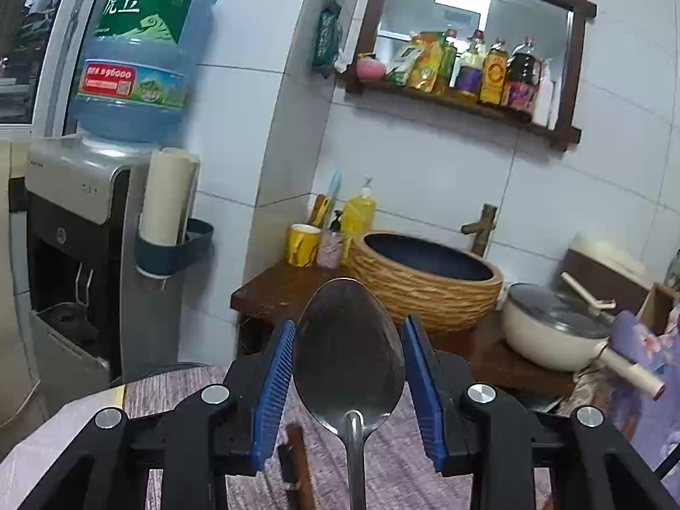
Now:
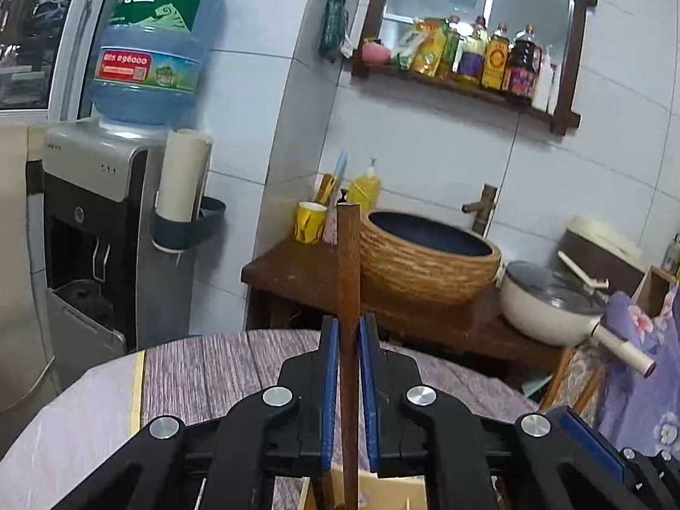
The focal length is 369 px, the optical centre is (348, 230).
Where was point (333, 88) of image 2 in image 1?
[326, 105]
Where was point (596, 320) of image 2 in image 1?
[603, 343]
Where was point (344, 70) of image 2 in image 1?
[338, 86]
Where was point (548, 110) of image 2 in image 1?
[549, 126]
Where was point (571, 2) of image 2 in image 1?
[569, 14]
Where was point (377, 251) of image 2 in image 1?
[374, 277]
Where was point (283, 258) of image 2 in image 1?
[275, 283]
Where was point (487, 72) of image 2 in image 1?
[485, 87]
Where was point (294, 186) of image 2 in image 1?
[286, 207]
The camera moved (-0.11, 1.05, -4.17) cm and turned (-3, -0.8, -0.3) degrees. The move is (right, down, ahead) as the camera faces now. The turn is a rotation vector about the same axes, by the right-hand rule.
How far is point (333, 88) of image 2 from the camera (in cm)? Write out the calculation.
In image 1: (326, 105)
Lens distortion: too large to triangulate
Estimated depth ≈ 110.0 cm
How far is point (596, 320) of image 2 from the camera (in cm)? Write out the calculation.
In image 1: (603, 343)
Lens distortion: too large to triangulate
Estimated depth ≈ 66.4 cm
